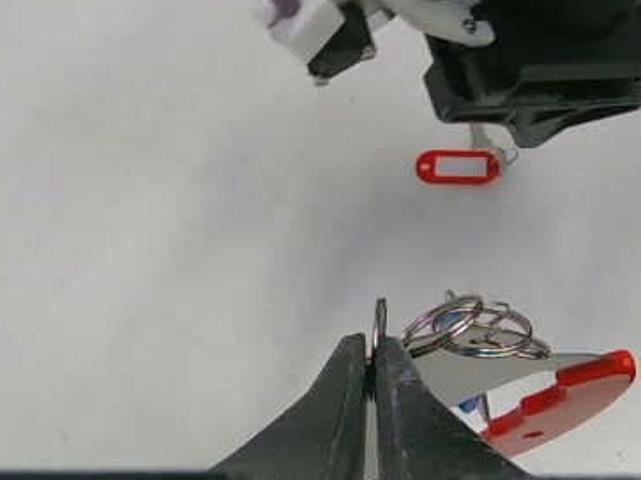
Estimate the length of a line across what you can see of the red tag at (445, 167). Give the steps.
Physical size ≈ 4.9 cm
Opposite edges: (415, 167), (500, 167)
Size in the image = 500 − 415 = 85 px
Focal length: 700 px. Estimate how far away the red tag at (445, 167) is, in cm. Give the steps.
Depth = focal length × physical size ÷ size in the image = 700 × 4.9 ÷ 85 = 40.4 cm
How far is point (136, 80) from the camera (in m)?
0.451
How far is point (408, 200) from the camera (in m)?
0.400
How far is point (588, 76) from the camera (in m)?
0.261
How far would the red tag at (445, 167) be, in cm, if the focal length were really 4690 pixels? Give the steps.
Depth = focal length × physical size ÷ size in the image = 4690 × 4.9 ÷ 85 = 270.4 cm
